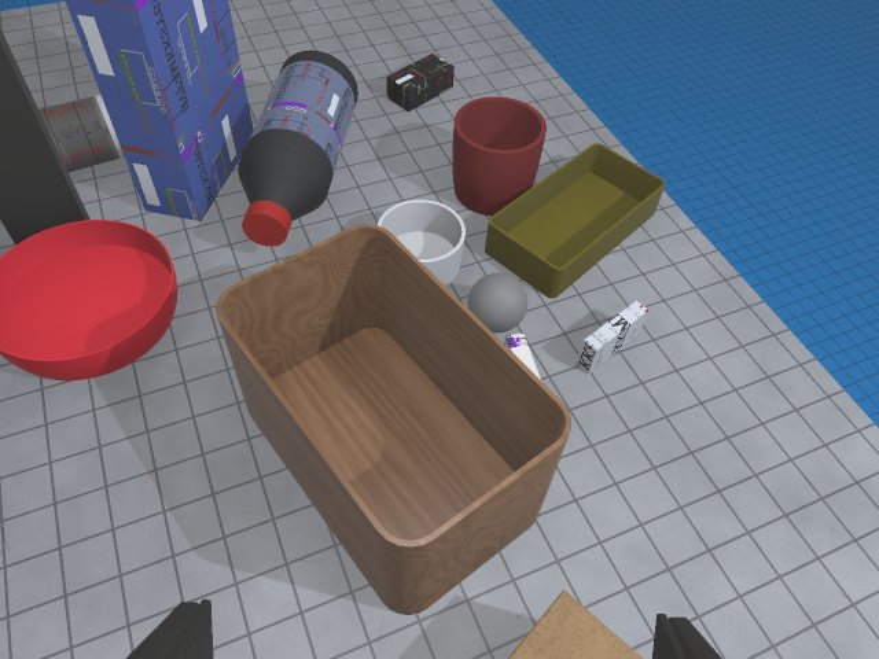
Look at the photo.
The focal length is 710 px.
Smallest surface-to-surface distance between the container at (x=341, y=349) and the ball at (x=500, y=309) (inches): 1.7 in
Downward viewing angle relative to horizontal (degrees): 52°
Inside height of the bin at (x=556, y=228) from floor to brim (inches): 1.1 in
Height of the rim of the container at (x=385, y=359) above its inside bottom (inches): 3.5 in
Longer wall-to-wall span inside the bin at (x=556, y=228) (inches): 4.9 in
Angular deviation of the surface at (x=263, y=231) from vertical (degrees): 0°
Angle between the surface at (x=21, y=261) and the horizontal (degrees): 83°
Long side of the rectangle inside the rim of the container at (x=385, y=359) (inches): 6.4 in
